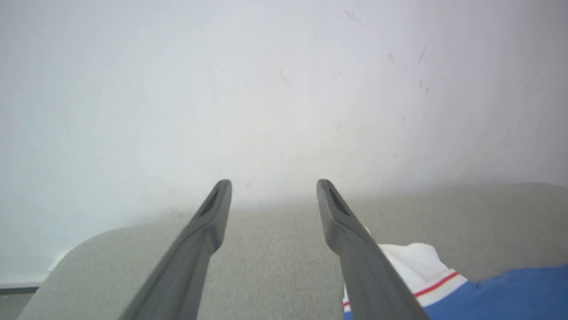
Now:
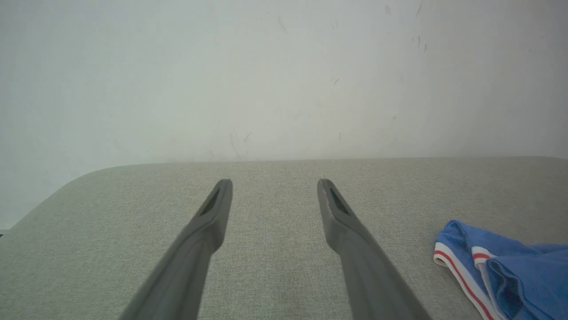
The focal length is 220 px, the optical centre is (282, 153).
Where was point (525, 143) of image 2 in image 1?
[515, 170]
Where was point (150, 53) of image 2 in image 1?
[139, 111]
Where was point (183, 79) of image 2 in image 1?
[177, 135]
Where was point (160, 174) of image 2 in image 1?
[162, 250]
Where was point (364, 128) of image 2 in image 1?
[364, 169]
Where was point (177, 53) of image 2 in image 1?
[170, 111]
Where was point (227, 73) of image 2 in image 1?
[225, 128]
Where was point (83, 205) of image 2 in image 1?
[84, 304]
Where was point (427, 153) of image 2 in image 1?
[425, 187]
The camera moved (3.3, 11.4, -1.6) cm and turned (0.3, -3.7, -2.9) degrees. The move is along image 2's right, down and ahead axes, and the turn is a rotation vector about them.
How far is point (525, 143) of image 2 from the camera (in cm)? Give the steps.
Same point in image 1: (515, 170)
Lens distortion: too large to triangulate
Depth by eye: about 57.0 cm
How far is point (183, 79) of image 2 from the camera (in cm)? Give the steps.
Same point in image 1: (177, 135)
Lens distortion: small
Corrected for the turn = (177, 135) rotated by (-0.3, 3.7, 2.9) degrees = (195, 132)
Parallax in y = 132 - 79 = 53 px
Pixels from centre = 132 - 153 = -21 px
Depth = (focal length * move down - pixels from centre * move ahead) / parallax = (220 * 11.4 - (-21) * (-1.6)) / 53 = (2508 - 33.6) / 53 = 2474.4 / 53 = 46.7 cm
